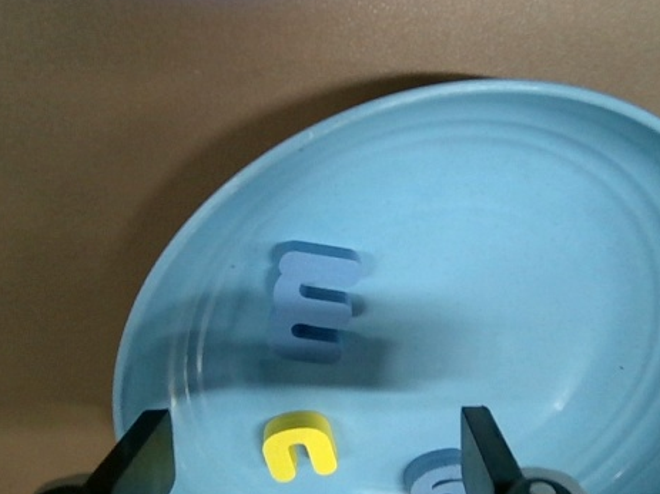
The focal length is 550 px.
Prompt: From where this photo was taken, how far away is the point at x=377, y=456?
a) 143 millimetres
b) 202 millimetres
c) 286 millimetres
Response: b

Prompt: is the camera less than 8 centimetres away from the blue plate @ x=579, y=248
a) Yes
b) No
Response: b

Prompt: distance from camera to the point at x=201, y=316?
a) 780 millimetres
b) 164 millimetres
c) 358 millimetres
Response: b

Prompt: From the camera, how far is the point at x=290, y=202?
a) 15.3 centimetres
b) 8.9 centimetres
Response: a

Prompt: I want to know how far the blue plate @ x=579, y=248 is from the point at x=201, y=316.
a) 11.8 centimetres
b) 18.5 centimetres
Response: a

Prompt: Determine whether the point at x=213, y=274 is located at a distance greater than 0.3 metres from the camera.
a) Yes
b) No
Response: b

